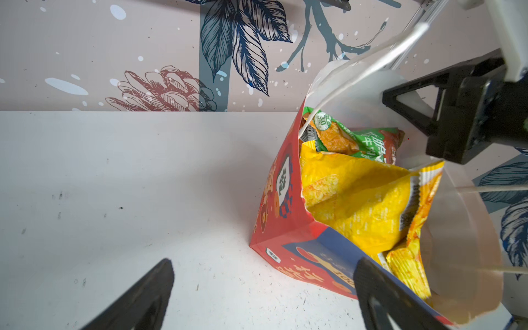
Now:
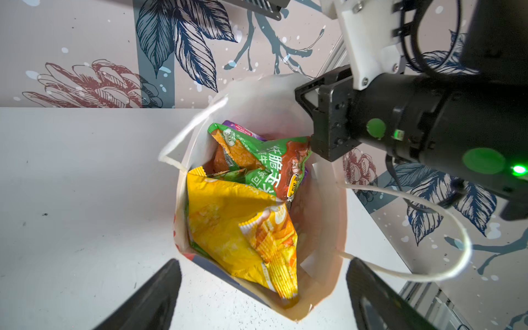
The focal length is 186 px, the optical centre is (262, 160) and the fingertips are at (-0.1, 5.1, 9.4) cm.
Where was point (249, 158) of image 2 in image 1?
[341, 144]
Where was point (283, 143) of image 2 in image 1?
[376, 131]
